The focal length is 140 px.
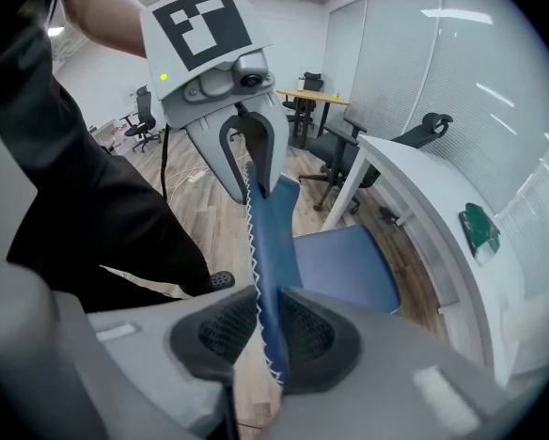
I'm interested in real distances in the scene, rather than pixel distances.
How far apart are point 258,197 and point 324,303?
0.397 ft

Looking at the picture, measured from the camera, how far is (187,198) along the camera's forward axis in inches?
47.79

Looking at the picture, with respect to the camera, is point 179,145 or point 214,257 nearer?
point 214,257

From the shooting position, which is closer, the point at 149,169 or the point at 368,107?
the point at 368,107

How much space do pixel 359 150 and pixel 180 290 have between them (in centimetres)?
127.6

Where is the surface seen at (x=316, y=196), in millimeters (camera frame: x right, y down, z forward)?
(411, -234, 1346)

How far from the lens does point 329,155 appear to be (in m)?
0.96

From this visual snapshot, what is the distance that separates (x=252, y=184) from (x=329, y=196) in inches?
52.58

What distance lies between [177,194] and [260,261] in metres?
1.51

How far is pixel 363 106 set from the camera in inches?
53.66

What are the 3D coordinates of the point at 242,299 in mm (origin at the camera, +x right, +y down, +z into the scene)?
(-22, 55, 90)

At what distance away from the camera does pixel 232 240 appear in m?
1.01

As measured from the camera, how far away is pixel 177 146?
6.151 feet

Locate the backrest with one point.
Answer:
(271, 236)

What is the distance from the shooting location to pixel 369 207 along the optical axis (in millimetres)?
1323

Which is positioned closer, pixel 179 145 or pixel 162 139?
pixel 179 145

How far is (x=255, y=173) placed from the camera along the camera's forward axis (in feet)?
0.56

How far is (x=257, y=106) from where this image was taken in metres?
0.11
